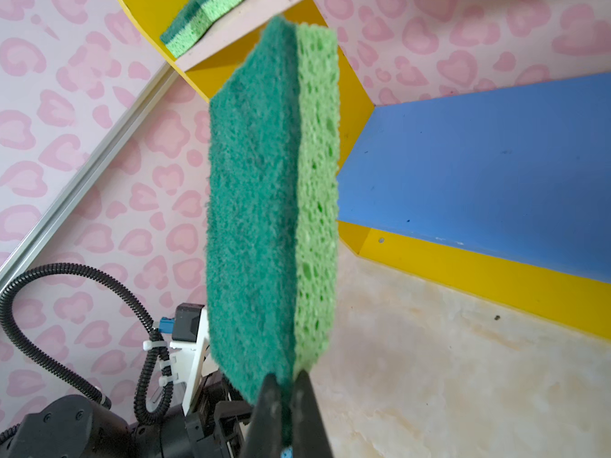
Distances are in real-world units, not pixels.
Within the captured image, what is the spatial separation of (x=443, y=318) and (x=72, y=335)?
2.225 ft

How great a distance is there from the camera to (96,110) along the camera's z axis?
0.516 meters

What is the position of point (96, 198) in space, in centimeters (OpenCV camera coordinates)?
(-39.9, -5.4, 55.2)

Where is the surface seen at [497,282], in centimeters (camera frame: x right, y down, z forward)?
(23.9, 6.2, 40.4)

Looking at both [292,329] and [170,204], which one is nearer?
[292,329]

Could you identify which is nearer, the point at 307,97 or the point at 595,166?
the point at 307,97

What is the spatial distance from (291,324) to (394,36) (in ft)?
2.163

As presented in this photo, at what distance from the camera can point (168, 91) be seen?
0.577 meters

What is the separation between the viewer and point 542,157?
1.013ft

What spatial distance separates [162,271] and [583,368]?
2.238 feet

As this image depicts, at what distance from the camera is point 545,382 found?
1.124 ft

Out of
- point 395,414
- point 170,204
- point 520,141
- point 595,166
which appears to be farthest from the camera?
point 170,204

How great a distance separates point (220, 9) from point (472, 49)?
477 mm

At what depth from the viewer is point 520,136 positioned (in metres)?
0.334

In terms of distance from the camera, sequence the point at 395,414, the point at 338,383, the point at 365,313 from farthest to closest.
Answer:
the point at 365,313 > the point at 338,383 > the point at 395,414

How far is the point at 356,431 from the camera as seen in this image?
0.424 m

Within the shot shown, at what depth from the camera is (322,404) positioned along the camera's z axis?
0.468 meters

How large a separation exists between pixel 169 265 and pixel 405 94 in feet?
2.134

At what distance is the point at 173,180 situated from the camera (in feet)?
2.055

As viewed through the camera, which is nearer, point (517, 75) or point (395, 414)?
point (395, 414)

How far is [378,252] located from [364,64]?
431 mm

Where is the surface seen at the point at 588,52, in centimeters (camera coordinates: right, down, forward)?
(38.9, -22.9, 44.3)

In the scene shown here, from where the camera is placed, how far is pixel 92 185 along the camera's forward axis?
1.777 feet
